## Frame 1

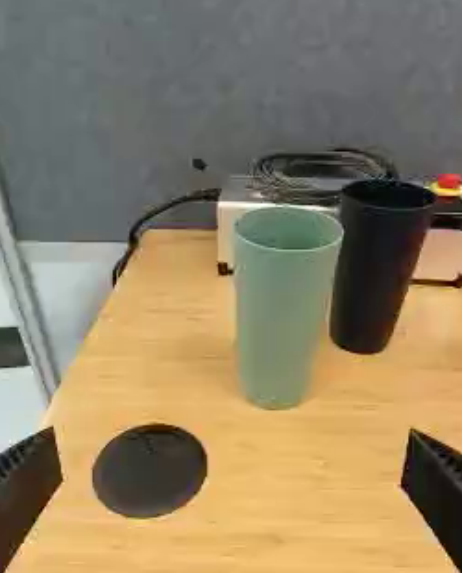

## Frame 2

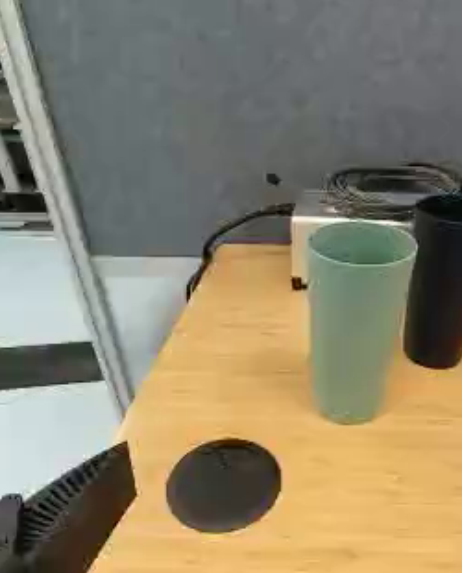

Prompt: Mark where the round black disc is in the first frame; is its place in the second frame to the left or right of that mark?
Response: right

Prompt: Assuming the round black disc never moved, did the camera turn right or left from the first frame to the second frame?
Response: left

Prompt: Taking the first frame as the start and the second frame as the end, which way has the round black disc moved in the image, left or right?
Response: right

